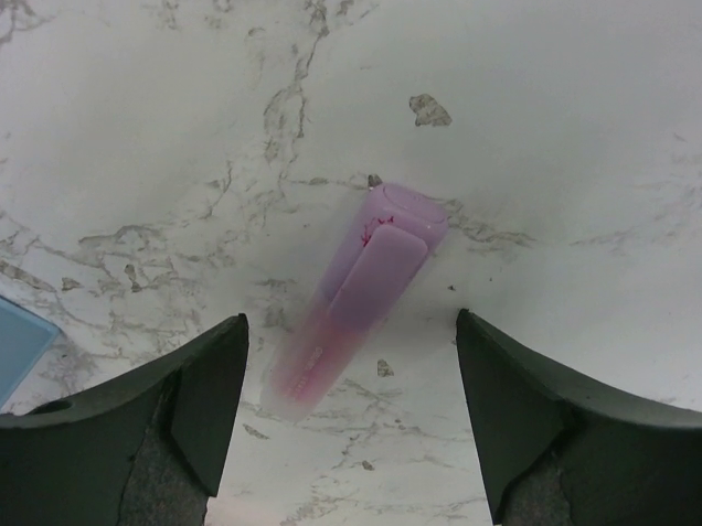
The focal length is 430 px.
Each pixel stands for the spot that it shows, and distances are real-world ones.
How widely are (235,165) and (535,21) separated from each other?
83 millimetres

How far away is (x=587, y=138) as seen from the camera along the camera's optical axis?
0.10m

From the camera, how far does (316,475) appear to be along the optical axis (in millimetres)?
245

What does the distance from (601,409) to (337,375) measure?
11.3 centimetres

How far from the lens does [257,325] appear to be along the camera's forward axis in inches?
6.59

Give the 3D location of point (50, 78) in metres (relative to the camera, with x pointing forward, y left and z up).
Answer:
(0.115, 0.080, 0.049)

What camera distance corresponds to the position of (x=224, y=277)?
0.503ft

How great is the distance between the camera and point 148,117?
11.8 centimetres

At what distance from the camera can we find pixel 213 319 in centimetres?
16.9

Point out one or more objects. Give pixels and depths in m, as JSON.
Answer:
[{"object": "pink bar", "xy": [357, 297], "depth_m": 0.134}, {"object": "marble worktop", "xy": [572, 132], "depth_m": 0.104}]

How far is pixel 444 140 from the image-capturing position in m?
0.11

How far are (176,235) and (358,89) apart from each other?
79 millimetres

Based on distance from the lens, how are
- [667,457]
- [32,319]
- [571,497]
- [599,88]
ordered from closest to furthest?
1. [667,457]
2. [571,497]
3. [599,88]
4. [32,319]

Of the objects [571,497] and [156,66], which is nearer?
[571,497]

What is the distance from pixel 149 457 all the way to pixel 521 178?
0.346 feet

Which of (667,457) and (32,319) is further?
(32,319)

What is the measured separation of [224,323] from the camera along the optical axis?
0.13 metres

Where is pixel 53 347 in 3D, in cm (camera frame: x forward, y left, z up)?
(20.0, 13.8, -3.9)
